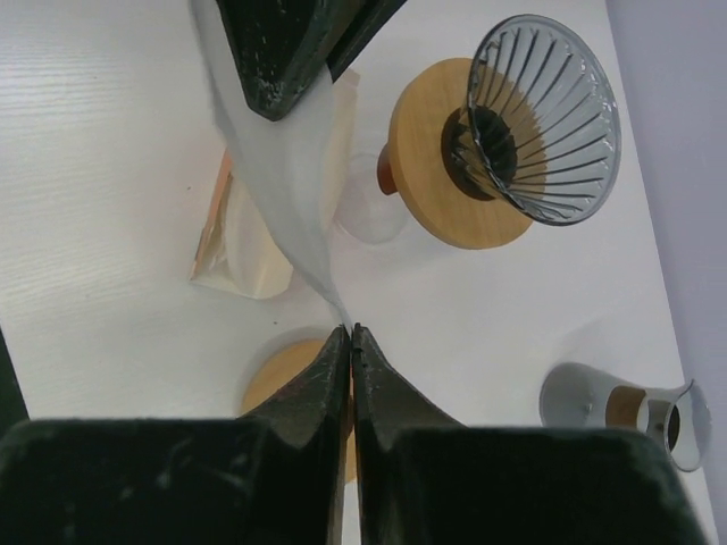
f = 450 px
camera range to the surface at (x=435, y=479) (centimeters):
3.1
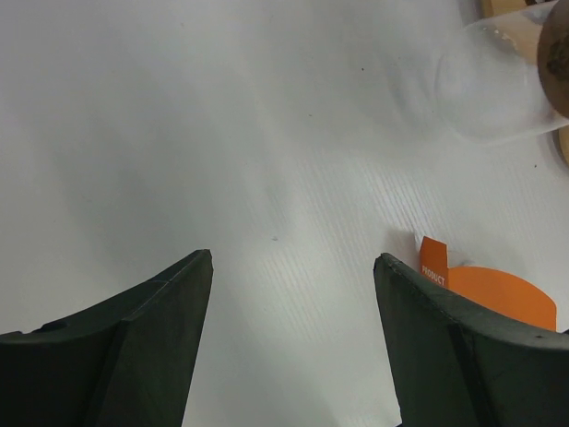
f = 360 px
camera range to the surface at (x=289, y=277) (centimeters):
31.0
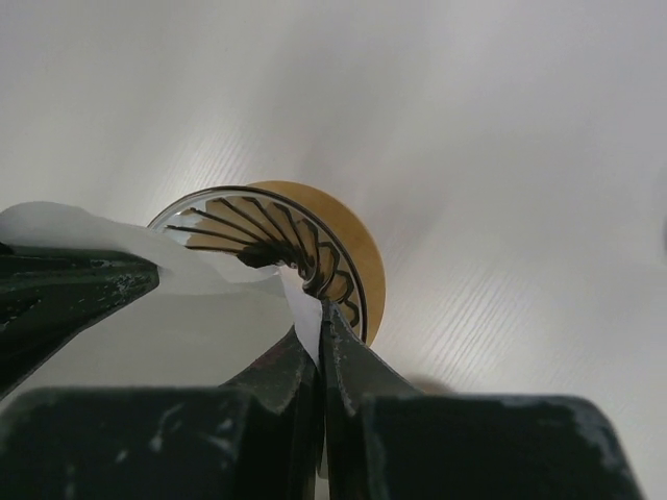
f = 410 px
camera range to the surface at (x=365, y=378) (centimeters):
7.9
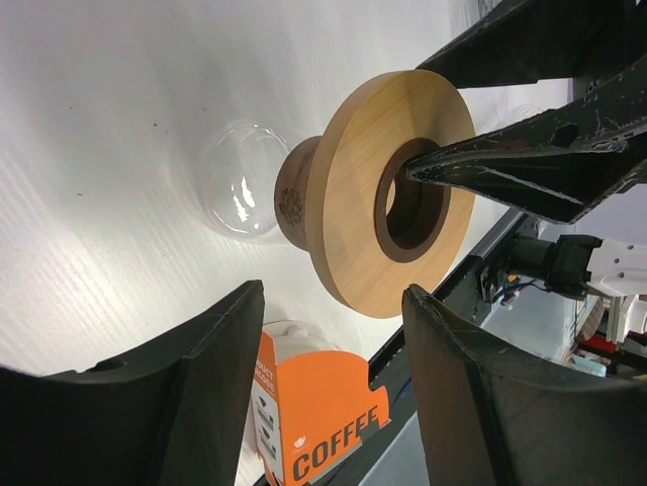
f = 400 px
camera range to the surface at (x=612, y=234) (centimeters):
82.7
